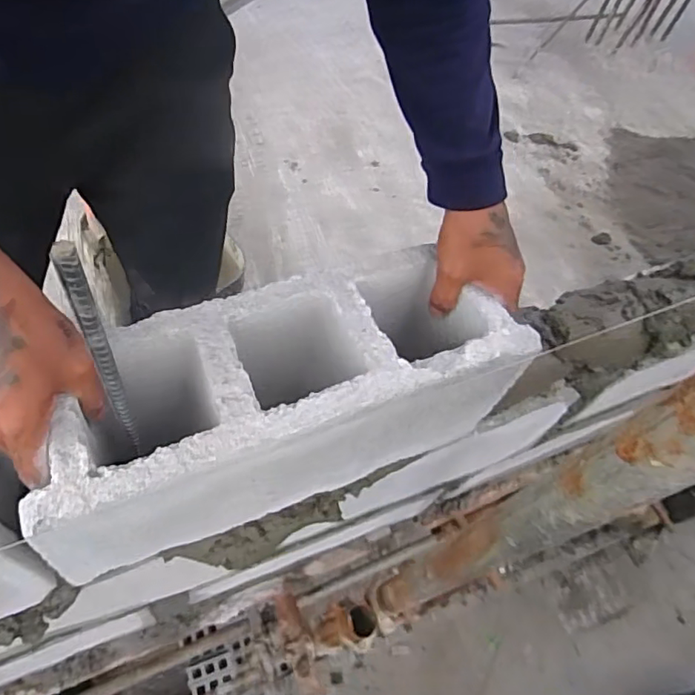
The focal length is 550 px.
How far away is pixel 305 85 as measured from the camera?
1.503 metres

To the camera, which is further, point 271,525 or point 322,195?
point 322,195

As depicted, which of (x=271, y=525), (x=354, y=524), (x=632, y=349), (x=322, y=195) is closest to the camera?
(x=271, y=525)

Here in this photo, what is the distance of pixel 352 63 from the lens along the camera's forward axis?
1.577m

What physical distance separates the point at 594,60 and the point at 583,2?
0.169 metres

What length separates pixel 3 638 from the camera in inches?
17.21

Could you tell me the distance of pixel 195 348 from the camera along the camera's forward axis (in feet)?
1.258

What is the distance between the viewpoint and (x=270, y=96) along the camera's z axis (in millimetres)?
1422

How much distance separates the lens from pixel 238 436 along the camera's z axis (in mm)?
354

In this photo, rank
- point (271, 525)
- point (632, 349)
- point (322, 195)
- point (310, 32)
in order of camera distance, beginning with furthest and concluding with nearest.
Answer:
1. point (310, 32)
2. point (322, 195)
3. point (632, 349)
4. point (271, 525)

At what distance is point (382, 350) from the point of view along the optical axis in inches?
16.23

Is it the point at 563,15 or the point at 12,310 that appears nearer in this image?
the point at 12,310

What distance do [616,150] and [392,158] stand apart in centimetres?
64.3

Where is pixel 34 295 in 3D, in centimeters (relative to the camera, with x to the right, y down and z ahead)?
(-18.9, -3.0, 30.6)

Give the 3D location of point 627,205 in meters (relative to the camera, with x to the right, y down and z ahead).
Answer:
(0.694, -0.366, 1.456)

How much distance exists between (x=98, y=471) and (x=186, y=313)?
4.76 inches

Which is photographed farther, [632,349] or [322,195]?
[322,195]

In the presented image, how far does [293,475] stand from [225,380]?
0.112 m

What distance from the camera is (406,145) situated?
4.520 feet

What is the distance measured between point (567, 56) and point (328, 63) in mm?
711

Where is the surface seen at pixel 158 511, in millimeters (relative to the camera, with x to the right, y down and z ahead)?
(-126, 107, 364)

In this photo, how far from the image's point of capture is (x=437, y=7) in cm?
35.0

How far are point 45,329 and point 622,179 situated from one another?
154.6 centimetres
